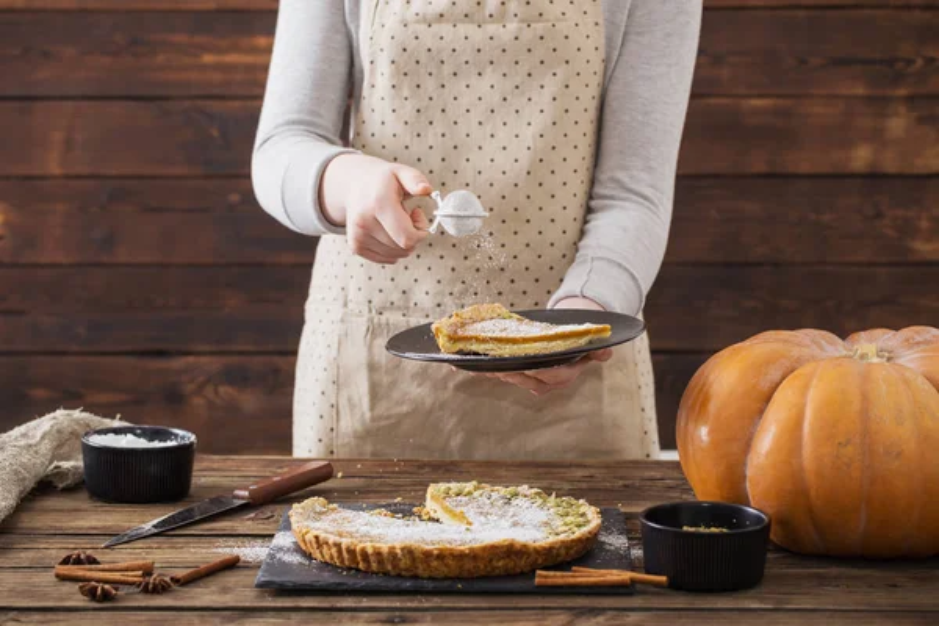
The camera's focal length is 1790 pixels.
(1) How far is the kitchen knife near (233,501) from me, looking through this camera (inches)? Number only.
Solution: 61.3
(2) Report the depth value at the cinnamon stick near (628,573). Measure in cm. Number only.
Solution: 133.9
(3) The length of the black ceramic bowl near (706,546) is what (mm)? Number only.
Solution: 92
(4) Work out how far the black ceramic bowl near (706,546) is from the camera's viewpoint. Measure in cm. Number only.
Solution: 131.7
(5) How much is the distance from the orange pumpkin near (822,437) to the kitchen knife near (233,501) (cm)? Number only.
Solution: 50.9
